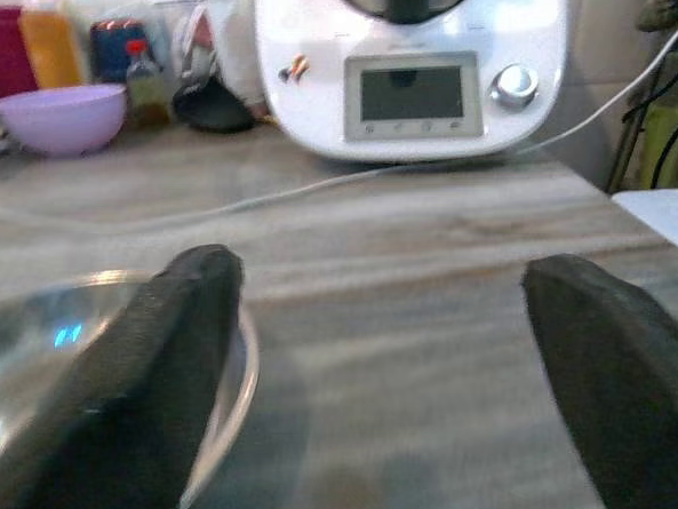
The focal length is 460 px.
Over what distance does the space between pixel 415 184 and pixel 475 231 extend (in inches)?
3.77

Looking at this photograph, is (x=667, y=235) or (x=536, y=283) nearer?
(x=536, y=283)

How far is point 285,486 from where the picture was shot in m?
0.16

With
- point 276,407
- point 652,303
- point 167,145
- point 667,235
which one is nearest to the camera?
point 652,303

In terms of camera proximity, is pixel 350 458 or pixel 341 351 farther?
pixel 341 351

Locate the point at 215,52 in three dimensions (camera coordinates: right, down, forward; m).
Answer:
(-0.157, -0.258, 0.586)

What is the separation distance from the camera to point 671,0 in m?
0.55

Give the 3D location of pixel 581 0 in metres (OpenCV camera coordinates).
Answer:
(0.333, -0.349, 0.622)

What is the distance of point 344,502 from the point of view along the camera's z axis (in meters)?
0.15

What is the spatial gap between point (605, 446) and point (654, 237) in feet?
0.90

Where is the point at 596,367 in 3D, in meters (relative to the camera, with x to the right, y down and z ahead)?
(0.042, 0.018, 0.075)

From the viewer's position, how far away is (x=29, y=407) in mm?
189

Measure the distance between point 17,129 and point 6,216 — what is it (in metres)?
0.17

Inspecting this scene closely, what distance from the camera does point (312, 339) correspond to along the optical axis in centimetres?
22.2

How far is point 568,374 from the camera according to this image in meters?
0.08

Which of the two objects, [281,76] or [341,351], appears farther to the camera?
[281,76]

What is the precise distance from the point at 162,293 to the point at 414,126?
359 mm

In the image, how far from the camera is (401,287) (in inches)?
10.10

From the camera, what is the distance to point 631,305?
0.07 metres

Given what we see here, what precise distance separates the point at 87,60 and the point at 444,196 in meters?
0.52

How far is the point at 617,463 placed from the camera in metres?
0.07

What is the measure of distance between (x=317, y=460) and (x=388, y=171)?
0.30 metres

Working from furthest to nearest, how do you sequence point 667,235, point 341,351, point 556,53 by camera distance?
point 556,53 → point 667,235 → point 341,351
